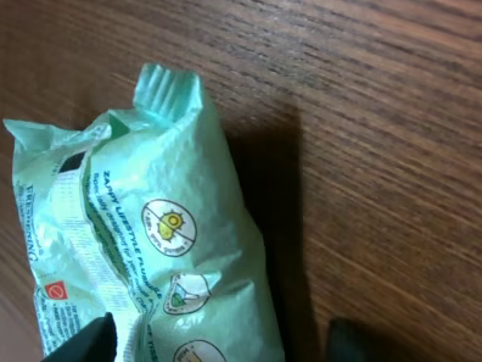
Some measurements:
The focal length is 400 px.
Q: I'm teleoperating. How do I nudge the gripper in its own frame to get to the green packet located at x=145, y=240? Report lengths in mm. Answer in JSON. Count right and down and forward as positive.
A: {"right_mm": -15, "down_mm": -29, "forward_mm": -4}
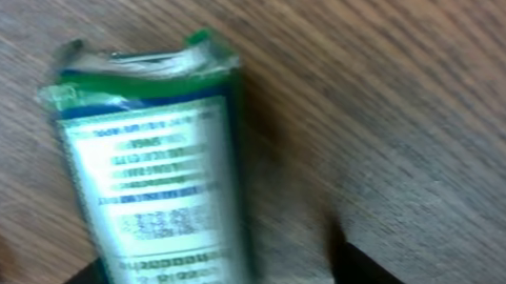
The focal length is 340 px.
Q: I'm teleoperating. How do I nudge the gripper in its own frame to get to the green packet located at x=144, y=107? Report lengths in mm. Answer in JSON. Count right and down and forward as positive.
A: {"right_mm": -15, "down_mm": -51, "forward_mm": -18}
